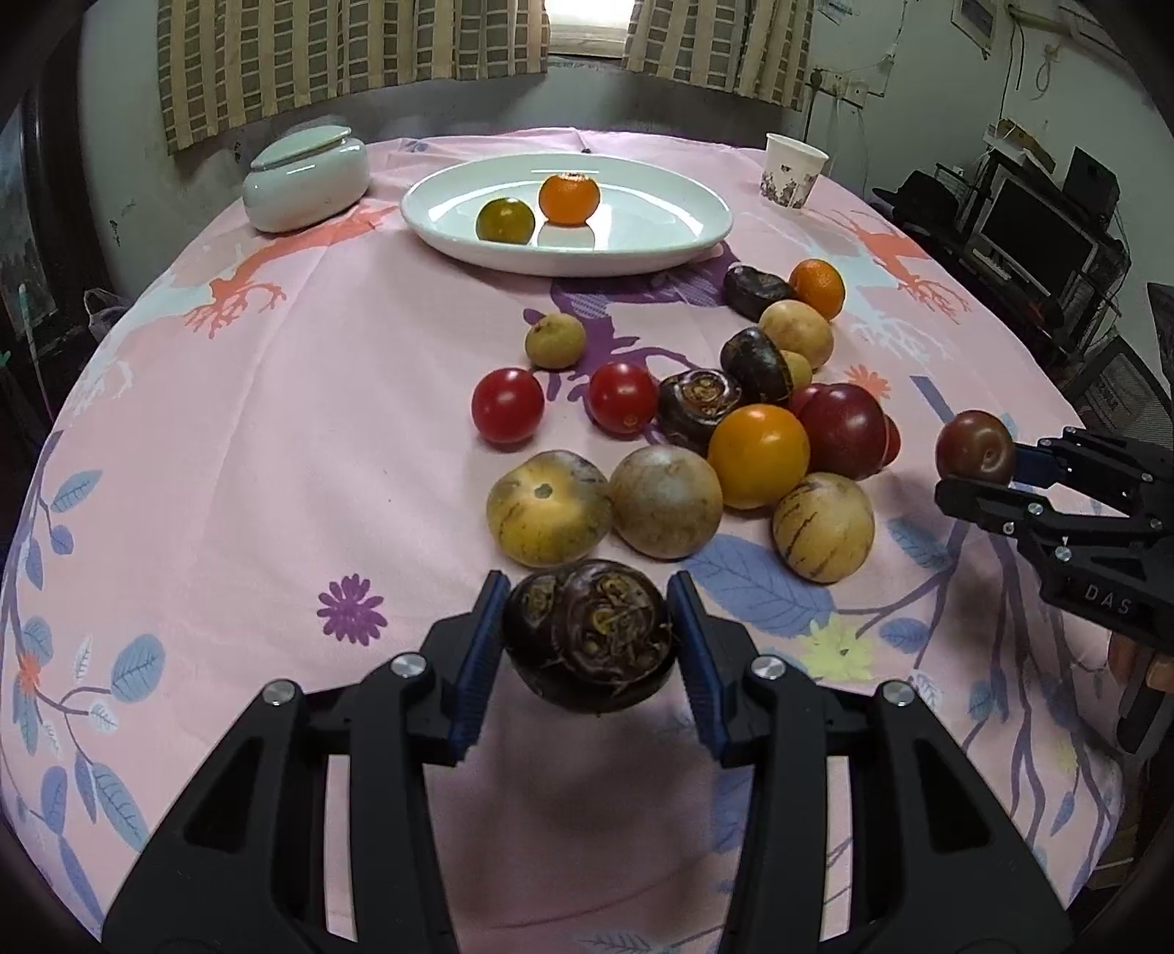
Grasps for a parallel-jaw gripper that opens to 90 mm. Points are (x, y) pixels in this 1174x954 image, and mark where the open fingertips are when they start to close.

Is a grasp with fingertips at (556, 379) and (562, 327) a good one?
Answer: Yes

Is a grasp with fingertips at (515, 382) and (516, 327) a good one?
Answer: No

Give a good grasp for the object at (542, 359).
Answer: [[507, 348], [604, 356]]

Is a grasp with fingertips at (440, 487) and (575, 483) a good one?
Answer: No

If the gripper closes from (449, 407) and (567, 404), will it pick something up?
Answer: Yes

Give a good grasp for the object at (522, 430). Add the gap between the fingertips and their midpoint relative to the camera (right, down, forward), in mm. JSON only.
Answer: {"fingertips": [[447, 421], [569, 412]], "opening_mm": 51, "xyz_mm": [-33, -20, 184]}

